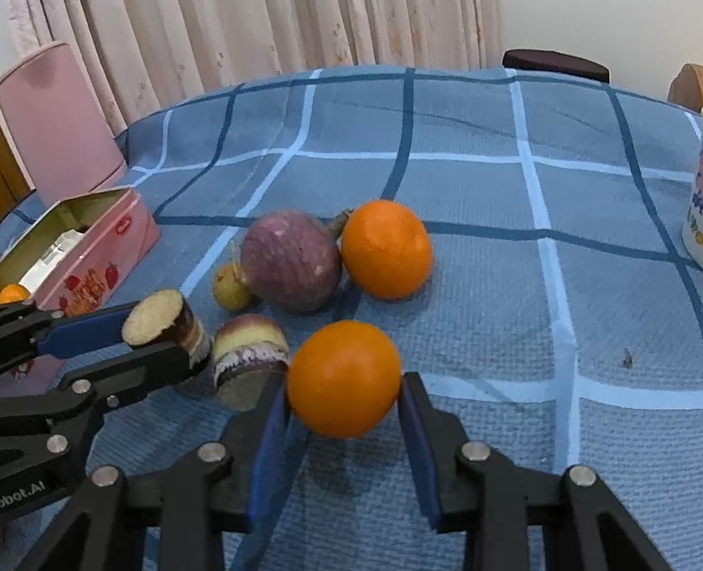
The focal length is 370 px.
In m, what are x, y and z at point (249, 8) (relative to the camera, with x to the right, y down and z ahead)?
(-0.335, -0.937, 0.930)

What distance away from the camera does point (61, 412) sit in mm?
82

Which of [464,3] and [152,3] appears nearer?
[152,3]

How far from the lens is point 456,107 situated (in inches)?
11.71

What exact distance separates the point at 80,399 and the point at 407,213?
15.4 centimetres

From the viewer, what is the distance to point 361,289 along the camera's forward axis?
0.620 feet

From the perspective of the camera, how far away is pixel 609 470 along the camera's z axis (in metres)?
0.099

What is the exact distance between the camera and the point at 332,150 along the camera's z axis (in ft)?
1.037

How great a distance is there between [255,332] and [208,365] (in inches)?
1.88

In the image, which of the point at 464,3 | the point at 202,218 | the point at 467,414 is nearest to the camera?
the point at 467,414

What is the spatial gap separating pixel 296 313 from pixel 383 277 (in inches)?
1.91

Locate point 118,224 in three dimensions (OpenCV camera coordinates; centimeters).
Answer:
(-16.9, -4.6, 22.4)

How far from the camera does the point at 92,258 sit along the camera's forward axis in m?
0.204

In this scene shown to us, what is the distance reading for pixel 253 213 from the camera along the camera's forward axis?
26.2cm

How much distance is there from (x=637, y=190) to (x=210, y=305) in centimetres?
32.4

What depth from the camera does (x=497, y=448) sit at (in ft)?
0.389

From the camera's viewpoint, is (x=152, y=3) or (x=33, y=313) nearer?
(x=33, y=313)

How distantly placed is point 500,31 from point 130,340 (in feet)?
8.540

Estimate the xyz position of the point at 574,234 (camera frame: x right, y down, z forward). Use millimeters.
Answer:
(137, -31, 192)

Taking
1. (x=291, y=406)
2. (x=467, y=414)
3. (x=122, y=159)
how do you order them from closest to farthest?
(x=291, y=406)
(x=467, y=414)
(x=122, y=159)

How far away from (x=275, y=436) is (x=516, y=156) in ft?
0.905

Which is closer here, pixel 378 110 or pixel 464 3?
pixel 378 110

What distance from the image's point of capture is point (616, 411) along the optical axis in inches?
4.51
